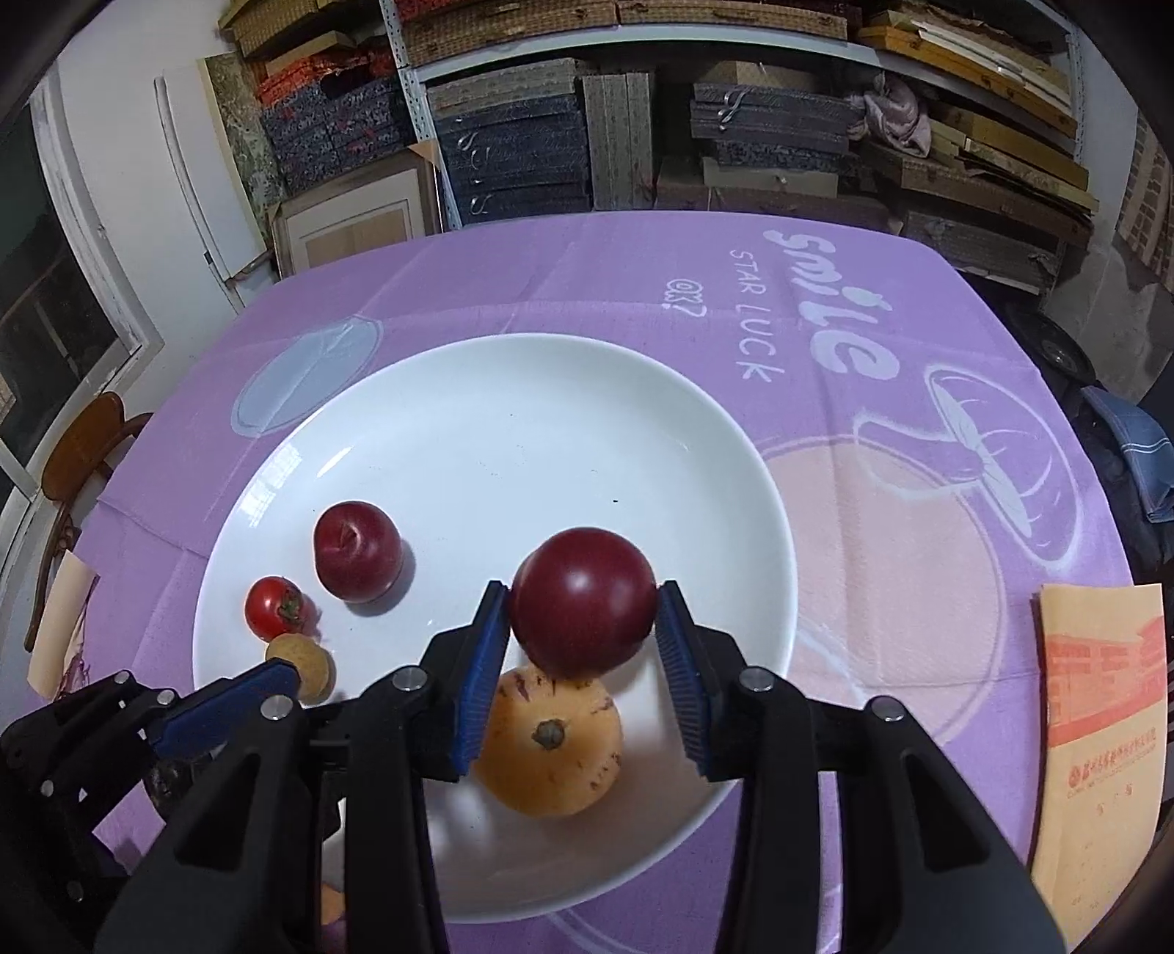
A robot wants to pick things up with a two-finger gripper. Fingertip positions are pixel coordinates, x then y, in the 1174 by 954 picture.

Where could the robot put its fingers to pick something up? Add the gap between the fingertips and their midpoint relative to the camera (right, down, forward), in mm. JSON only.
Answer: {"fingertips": [[326, 623], [423, 521]], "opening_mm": 63, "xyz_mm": [-86, 37, 174]}

